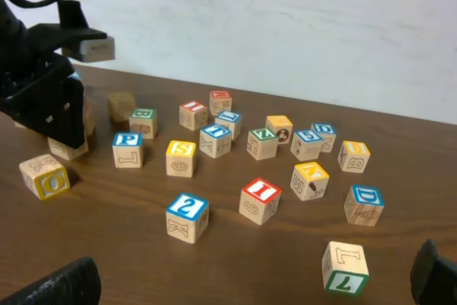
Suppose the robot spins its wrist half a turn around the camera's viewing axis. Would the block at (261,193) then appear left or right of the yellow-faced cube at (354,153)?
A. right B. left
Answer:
A
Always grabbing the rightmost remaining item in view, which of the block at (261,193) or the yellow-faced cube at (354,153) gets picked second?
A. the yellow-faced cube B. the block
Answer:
B
